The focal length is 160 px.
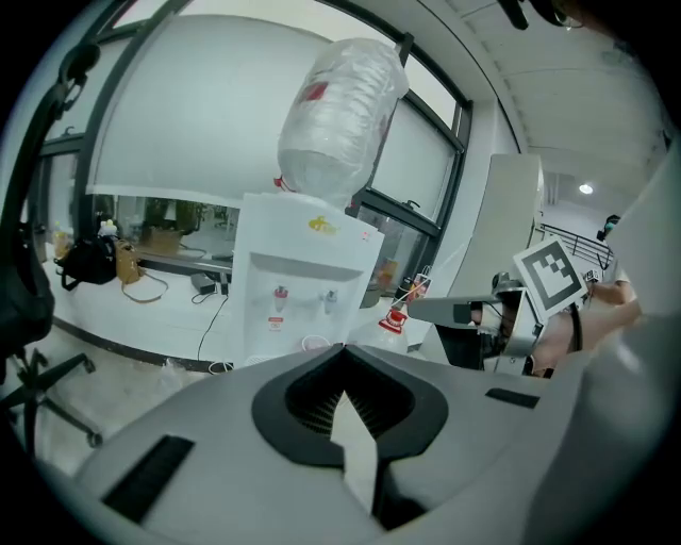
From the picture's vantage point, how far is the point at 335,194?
0.343 meters

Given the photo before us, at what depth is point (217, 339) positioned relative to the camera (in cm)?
54.4

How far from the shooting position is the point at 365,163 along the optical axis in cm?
33.2

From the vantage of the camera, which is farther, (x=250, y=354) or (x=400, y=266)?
(x=400, y=266)

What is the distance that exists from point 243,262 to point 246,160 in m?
0.694

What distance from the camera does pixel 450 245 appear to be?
3.890ft

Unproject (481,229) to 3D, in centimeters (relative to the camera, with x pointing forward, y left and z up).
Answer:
(96.6, -106.5, 30.6)

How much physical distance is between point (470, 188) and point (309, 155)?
1451mm

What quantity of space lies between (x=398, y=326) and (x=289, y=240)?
25.18 inches

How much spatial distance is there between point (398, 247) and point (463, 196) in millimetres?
734

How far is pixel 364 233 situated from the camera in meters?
0.324

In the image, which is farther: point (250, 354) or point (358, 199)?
point (358, 199)

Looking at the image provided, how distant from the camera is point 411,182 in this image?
1028mm

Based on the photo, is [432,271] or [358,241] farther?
[432,271]

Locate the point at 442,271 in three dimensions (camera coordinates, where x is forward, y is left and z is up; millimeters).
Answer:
(1220, -855, -18)

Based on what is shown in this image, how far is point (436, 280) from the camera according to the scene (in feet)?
4.099

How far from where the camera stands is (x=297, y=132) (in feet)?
0.874
